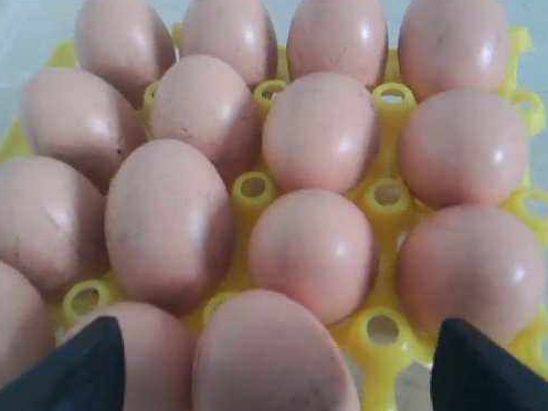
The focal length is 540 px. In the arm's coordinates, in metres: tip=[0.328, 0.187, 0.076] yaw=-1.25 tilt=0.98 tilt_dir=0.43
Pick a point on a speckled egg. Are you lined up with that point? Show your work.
Speckled egg: at (274, 392)
Spot straight below the gripper: (290, 377)
Offset right in the picture ≈ -0.004 m
Offset up in the picture ≈ -0.004 m
Picture right, in the arm's axes = (cos(yaw), sin(yaw)) = (cos(-1.25), sin(-1.25)) = (0.315, -0.949)
Picture up, in the arm's axes = (-sin(yaw), cos(yaw)) = (0.949, 0.315)
Move = offset right × picture right + offset up × picture up = -0.004 × (0.315, -0.949) + (-0.004) × (0.949, 0.315) = (-0.005, 0.003) m
Goal = tip + move = (0.328, 0.187) + (-0.005, 0.003) = (0.323, 0.190) m
Length of the move = √((-0.005)² + 0.003²) = 0.006 m
Lined up (within 0.02 m)? 0.006 < 0.02, so yes
